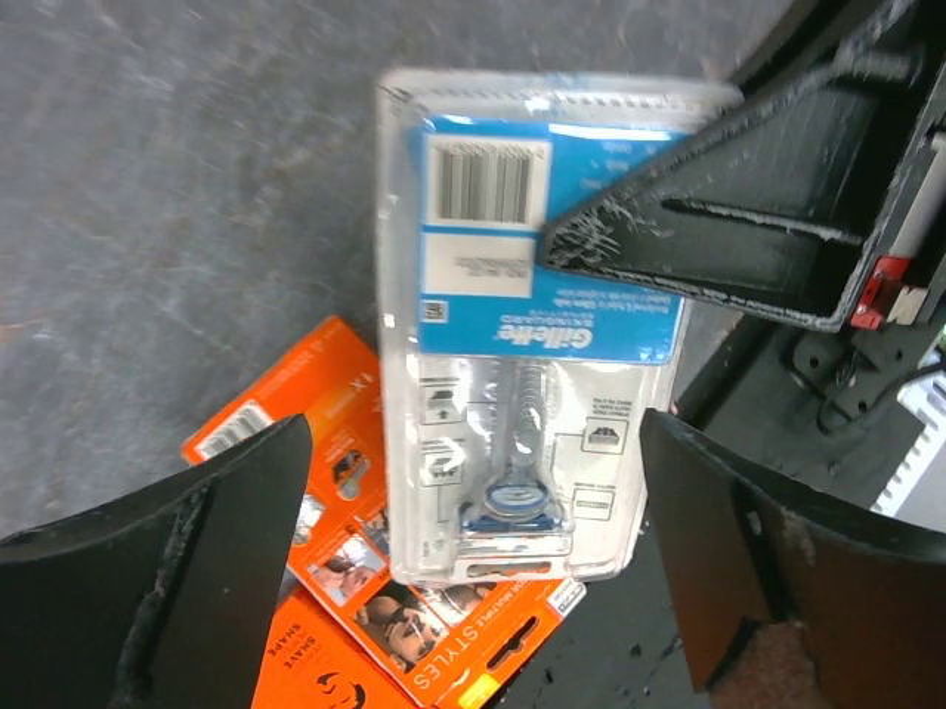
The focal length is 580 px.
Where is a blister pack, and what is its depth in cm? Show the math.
Pixel: (523, 370)
Edges: (380, 325), (682, 331)
Apparent size = sqrt((682 - 380)^2 + (331 - 325)^2) = 302 px
True size: about 9.4 cm
Distance from the camera = focal length * true size / apparent size = 580 * 9.4 / 302 = 18.1 cm
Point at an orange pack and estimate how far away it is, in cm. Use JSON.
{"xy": [448, 641], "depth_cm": 28.4}
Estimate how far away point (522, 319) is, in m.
0.176
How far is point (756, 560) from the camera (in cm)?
8.8
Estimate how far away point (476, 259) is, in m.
0.168
